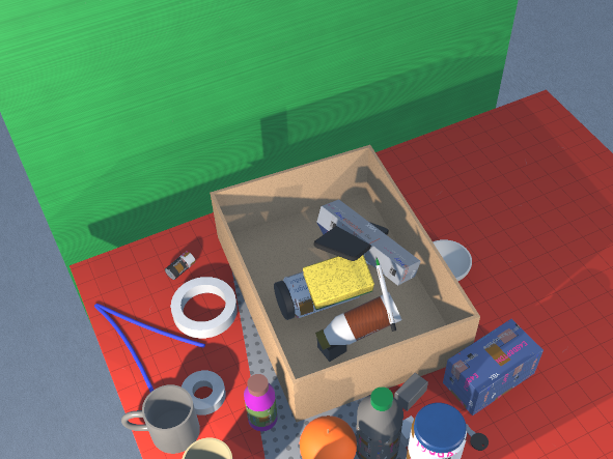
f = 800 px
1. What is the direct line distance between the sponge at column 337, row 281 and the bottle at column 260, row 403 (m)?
roughly 0.23 m
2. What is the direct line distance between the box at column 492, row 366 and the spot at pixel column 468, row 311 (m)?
roughly 0.09 m
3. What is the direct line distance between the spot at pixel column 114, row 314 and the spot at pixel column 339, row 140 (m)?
roughly 0.66 m
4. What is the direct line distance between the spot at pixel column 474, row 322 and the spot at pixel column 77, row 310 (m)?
roughly 1.49 m
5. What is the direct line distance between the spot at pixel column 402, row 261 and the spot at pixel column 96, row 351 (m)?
roughly 1.28 m
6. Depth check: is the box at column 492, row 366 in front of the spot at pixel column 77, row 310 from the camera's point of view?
yes
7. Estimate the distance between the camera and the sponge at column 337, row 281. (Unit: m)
roughly 1.27 m
